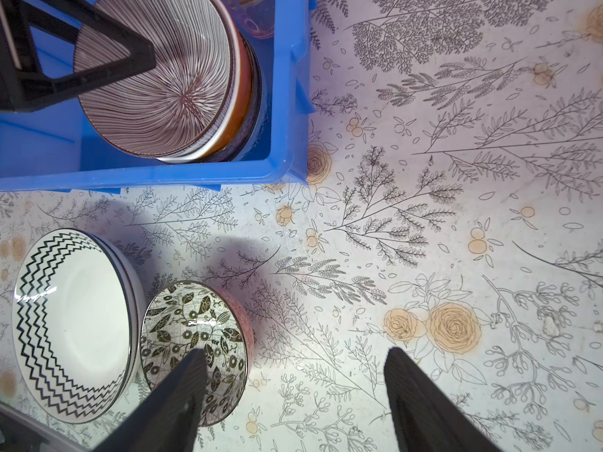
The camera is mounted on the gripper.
Figure out the distance from the fingertips to the leaf-patterned bowl at x=192, y=317.
=> about 217 mm
